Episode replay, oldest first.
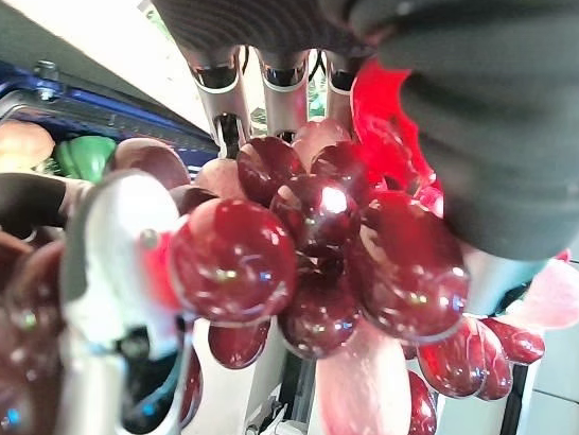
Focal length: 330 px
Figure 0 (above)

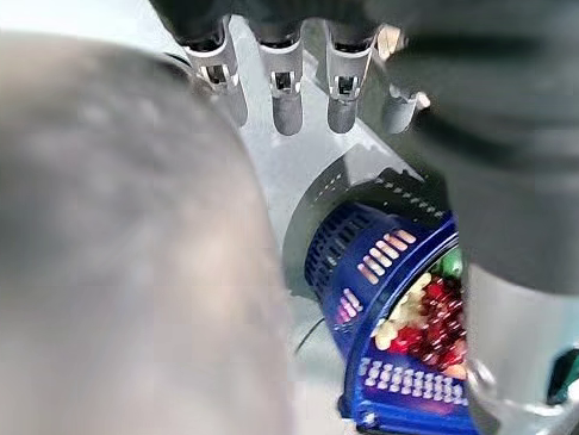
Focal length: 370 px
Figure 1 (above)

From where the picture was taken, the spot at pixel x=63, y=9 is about 21.8 inches away.
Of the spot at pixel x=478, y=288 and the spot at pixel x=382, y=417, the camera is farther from the spot at pixel x=382, y=417.
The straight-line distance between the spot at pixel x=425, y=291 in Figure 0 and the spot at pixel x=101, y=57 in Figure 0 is 11.8 inches.
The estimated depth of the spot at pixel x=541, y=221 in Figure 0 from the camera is 2.2 inches.
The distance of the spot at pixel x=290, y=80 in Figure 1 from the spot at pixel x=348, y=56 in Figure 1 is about 1.9 inches.
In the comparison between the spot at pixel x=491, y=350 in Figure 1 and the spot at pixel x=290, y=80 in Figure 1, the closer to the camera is the spot at pixel x=491, y=350 in Figure 1.
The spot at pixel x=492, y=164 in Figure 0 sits 2.1 inches from the camera.
